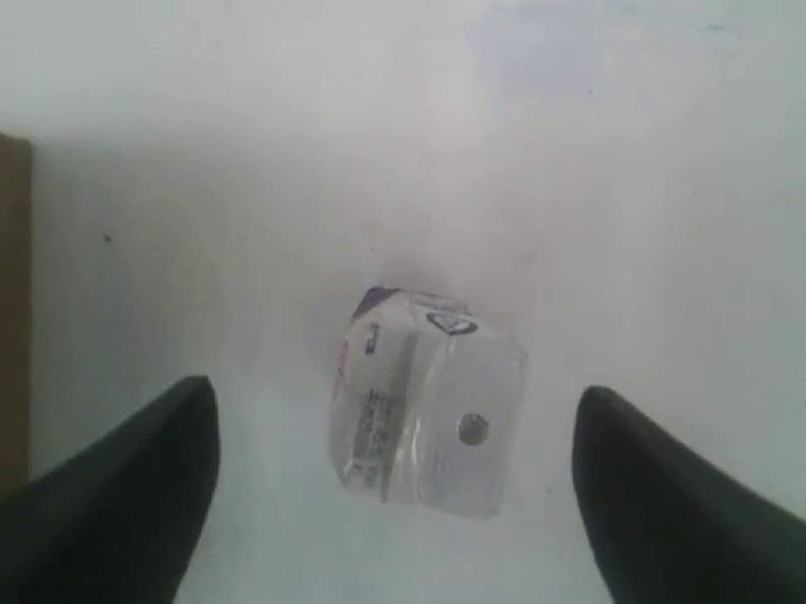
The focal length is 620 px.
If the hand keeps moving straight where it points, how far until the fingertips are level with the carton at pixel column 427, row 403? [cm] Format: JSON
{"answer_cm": 2.9}
